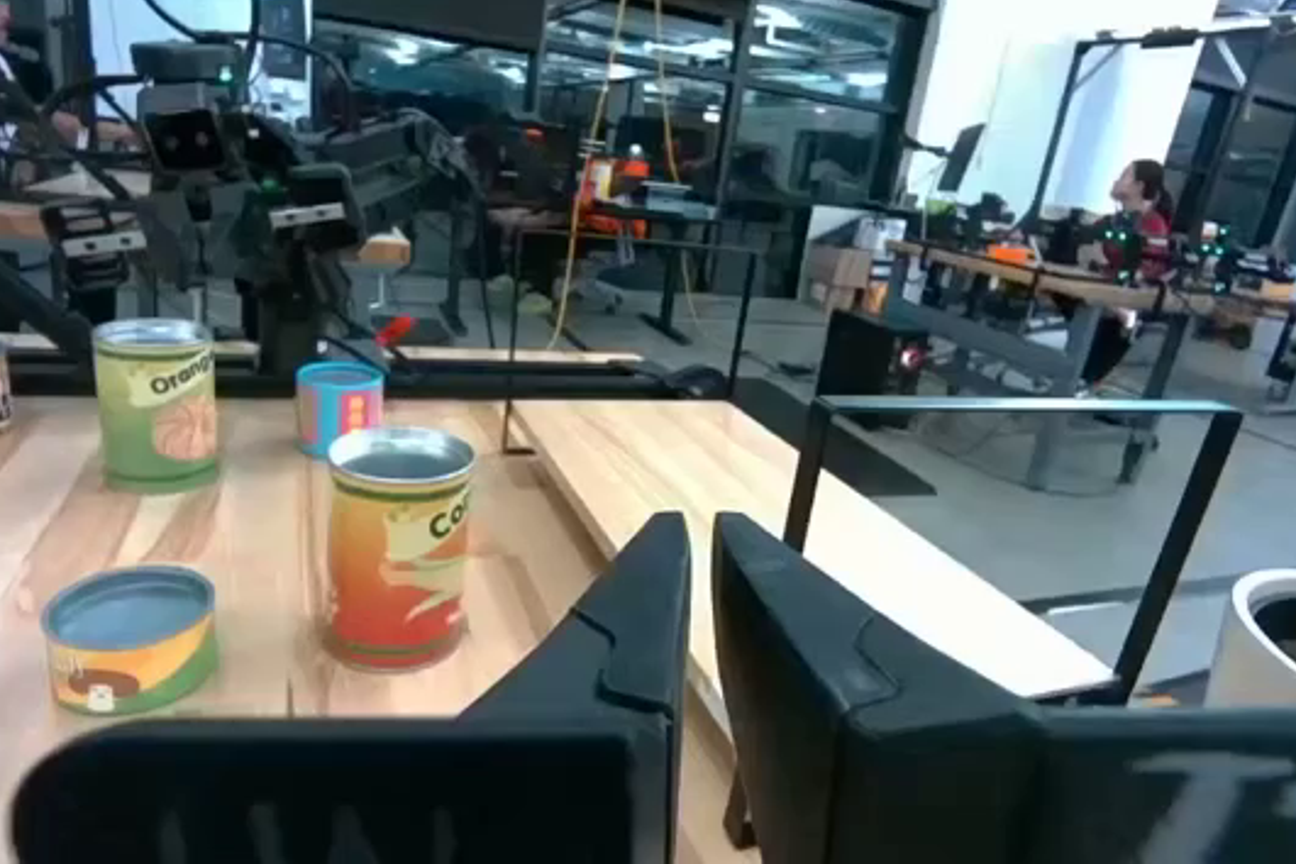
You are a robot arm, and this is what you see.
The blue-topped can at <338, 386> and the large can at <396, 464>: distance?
approximately 0.240 m
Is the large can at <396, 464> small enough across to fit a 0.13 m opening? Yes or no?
yes
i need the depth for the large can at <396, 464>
approximately 0.366 m
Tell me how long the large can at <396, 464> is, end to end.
approximately 0.112 m
